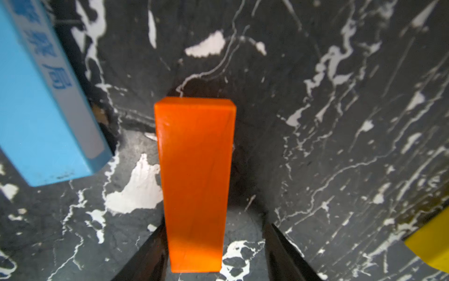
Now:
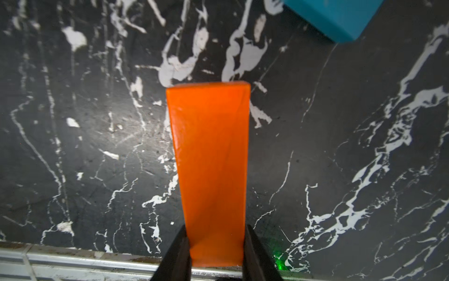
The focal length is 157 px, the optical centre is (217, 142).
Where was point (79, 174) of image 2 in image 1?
out of view
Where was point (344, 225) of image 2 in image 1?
out of view
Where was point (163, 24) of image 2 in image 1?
[385, 273]
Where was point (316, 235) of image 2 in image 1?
out of view
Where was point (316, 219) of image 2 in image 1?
out of view
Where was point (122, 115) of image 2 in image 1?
out of view
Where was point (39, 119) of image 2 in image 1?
out of view
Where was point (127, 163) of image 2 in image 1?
out of view
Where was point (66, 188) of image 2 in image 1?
out of view
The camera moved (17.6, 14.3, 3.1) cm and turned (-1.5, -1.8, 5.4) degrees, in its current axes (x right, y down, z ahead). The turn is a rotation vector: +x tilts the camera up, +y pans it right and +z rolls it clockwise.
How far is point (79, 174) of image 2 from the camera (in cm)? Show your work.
In image 1: out of view, so can't triangulate
Depth by eye ≈ 12.7 cm
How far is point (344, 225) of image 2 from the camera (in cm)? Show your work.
In image 1: out of view, so can't triangulate
Depth by eye ≈ 16.8 cm
